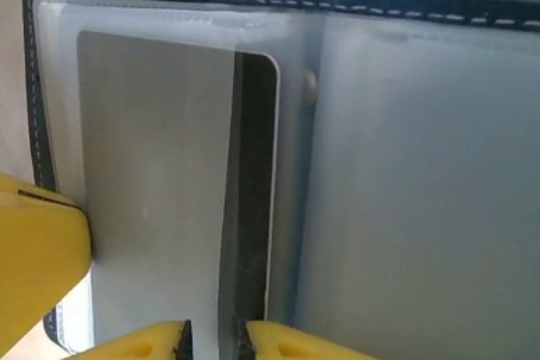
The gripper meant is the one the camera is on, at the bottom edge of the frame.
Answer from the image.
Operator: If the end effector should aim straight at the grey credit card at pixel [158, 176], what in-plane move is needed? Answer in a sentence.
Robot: The offset is 1.2 cm to the left and 1.5 cm up.
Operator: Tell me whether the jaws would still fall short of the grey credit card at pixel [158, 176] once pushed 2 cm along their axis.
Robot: Yes.
